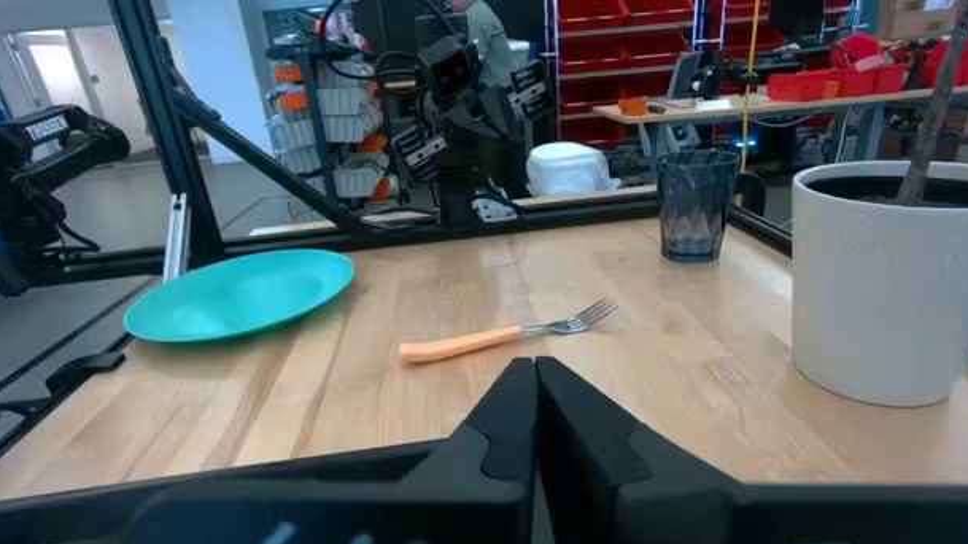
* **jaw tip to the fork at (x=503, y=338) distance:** 0.341 metres
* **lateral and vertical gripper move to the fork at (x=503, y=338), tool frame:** right: 0.008 metres, down: 0.141 metres
